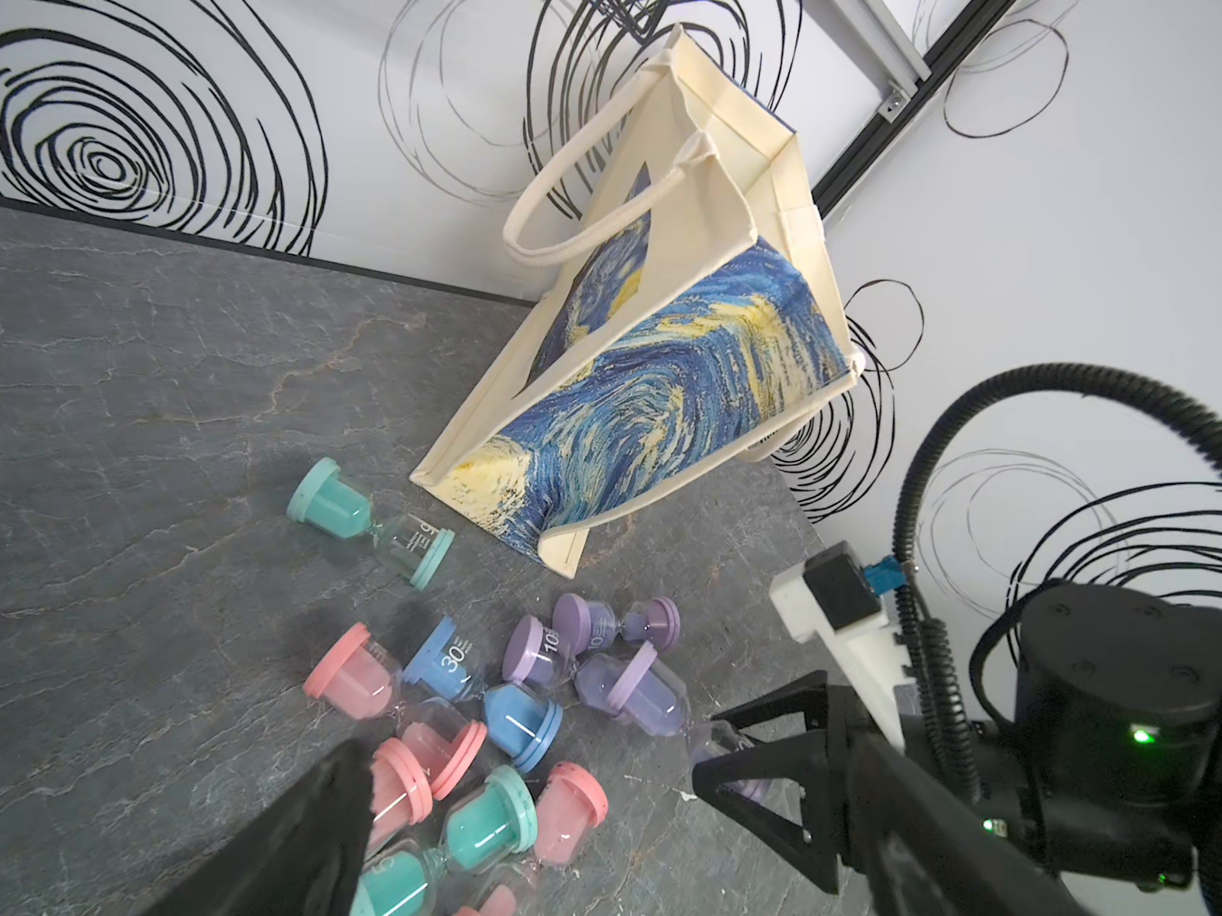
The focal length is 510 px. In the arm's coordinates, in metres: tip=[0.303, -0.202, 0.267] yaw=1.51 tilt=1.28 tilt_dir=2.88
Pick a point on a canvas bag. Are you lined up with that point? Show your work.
Canvas bag: at (682, 348)
Going straight down, the gripper lands at: (318, 891)
Gap right in the image ≈ 0.094 m
Gap up in the image ≈ 0.257 m
Image right, in the arm's axes = (cos(yaw), sin(yaw)) = (cos(1.51), sin(1.51)) = (0.061, 0.998)
Image up, in the arm's axes = (-sin(yaw), cos(yaw)) = (-0.998, 0.061)
Move = gap right × image right + gap up × image up = 0.094 × (0.061, 0.998) + 0.257 × (-0.998, 0.061) = (-0.251, 0.109) m
Target = tip + move = (0.303, -0.202) + (-0.251, 0.109) = (0.052, -0.093) m
Distance to move = √((-0.251)² + 0.109²) = 0.274 m
Lined up (within 0.02 m)? 0.274 ≥ 0.02, so no
